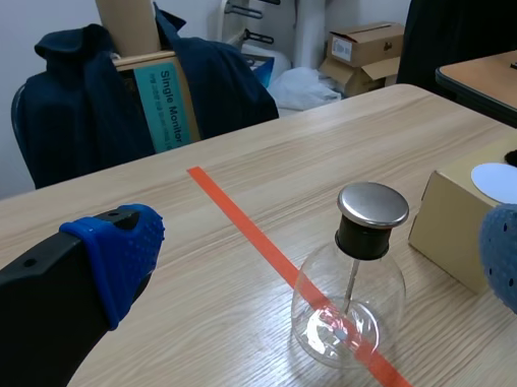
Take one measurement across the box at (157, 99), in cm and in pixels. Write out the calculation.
True size ≈ 8.4 cm
Opposite edges: (139, 108), (187, 85)
Size in the image = √((187 − 139)² + (108 − 85)²) = 53 px
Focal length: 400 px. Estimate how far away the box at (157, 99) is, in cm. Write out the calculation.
Depth = focal length × true size / size in the image = 400 × 8.4 / 53 = 63.4 cm
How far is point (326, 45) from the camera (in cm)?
253.8
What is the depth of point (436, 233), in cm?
42.5
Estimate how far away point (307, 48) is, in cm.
252.3
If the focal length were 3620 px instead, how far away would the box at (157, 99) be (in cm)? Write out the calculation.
Depth = focal length × true size / size in the image = 3620 × 8.4 / 53 = 573.7 cm
